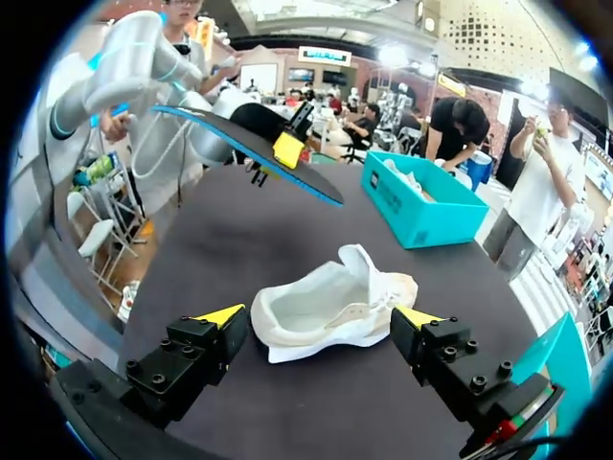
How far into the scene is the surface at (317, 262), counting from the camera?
About 43.1 centimeters.

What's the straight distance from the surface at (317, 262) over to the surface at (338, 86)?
That's roughly 690.3 centimeters.

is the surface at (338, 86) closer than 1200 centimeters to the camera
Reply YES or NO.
YES

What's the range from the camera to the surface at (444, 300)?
It's roughly 36.6 centimeters from the lens.

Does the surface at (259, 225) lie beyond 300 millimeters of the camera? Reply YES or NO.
YES

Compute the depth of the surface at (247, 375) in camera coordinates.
23.4 centimeters, roughly.

